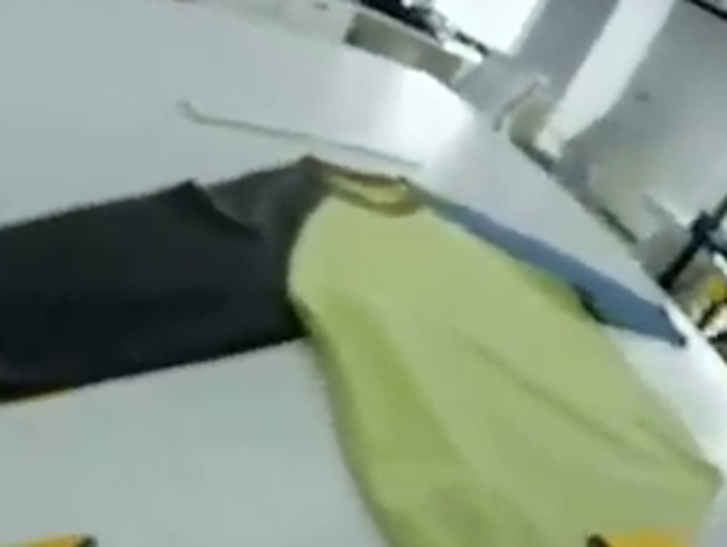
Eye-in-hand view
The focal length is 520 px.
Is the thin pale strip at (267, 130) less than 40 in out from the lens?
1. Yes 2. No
1
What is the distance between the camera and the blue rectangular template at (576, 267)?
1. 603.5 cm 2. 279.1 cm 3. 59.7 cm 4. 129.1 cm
3
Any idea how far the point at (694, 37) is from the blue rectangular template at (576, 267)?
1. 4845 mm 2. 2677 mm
1
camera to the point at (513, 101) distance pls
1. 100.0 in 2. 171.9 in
1
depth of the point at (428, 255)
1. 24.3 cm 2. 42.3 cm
2
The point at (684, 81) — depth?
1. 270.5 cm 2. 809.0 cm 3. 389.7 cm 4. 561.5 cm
3
